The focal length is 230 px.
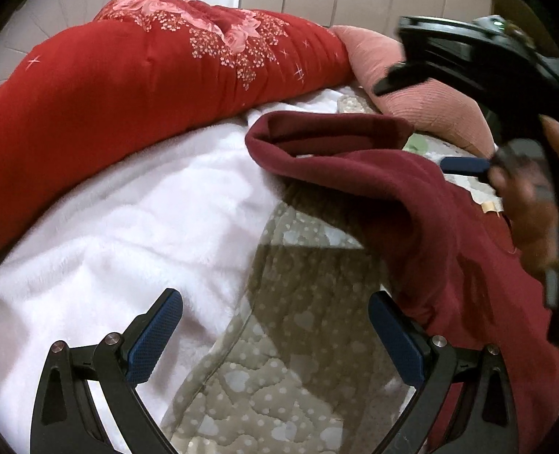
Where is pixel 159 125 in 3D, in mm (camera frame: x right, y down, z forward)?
(-117, -101, 185)

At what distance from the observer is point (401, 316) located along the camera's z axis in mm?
82

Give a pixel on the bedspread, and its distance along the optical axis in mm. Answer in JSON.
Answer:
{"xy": [278, 377], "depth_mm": 98}

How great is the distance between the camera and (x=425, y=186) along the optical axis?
0.083 m

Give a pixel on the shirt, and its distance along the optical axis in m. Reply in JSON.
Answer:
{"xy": [443, 227], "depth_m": 0.078}

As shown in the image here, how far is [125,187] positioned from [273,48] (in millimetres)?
276

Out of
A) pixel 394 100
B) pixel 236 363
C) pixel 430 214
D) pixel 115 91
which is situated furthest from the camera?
pixel 394 100

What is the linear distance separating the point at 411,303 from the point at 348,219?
3.68 inches

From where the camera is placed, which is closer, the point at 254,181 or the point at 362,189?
the point at 362,189

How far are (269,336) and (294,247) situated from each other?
0.061 meters

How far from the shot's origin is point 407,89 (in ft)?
0.914

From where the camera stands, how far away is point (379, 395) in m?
0.095

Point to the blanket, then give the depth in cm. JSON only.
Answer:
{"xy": [131, 230], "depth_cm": 14.8}

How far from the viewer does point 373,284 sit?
0.146m

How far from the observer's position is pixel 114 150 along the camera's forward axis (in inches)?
6.30

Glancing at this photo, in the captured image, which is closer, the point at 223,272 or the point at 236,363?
the point at 236,363

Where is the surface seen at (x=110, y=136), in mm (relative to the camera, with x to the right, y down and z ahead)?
(-148, -81, 147)

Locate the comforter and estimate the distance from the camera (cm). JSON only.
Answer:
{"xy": [113, 84], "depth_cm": 12.0}

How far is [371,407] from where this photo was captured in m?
0.090

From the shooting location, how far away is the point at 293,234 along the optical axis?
0.156 meters

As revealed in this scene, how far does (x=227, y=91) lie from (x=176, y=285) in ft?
0.698
